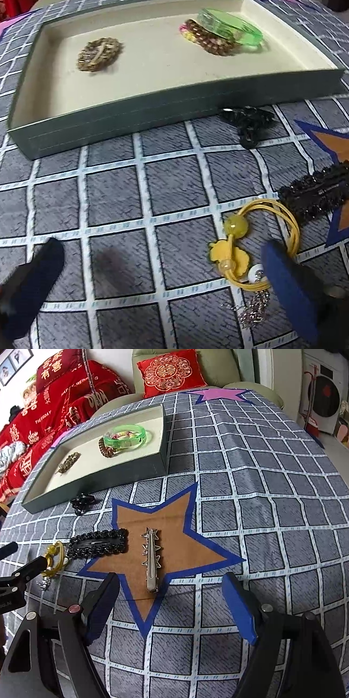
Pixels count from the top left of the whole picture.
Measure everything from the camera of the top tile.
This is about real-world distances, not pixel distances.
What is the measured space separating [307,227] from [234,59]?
174 mm

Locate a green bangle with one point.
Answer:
(230,25)

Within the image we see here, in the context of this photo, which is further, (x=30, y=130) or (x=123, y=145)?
(x=123, y=145)

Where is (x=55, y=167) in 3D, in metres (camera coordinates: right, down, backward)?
(-0.084, -0.005, -0.158)

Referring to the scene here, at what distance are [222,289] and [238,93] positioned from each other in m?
0.13

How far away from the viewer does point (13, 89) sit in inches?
8.46

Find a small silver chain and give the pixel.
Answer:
[254,307]

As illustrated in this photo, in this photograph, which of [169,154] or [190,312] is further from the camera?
[169,154]

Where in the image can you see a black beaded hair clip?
[321,194]

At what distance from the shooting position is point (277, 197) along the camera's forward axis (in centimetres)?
14.6

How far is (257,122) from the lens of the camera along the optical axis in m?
0.17

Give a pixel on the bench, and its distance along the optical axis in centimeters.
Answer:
(120, 201), 14.5 centimeters

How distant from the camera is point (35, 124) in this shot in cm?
13.6

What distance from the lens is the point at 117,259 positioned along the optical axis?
12.7cm

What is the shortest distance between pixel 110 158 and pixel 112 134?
1.9 centimetres

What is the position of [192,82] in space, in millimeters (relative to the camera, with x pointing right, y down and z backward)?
(16, -80, -200)

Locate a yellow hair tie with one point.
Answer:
(254, 236)

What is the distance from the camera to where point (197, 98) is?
0.530 feet

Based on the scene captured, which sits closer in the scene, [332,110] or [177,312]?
[177,312]

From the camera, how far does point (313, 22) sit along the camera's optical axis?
0.31 m

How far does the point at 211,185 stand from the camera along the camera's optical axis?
150 mm

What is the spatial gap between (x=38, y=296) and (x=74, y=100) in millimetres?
166

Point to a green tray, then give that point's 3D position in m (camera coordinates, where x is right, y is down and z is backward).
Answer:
(160, 114), at (-0.010, -0.042, -0.165)
